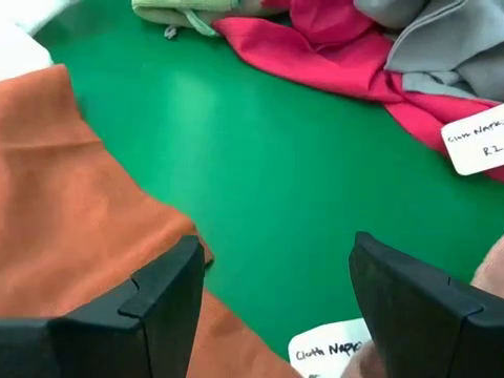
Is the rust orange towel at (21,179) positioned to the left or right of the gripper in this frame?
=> left
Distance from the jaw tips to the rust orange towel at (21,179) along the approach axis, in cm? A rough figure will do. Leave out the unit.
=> 7
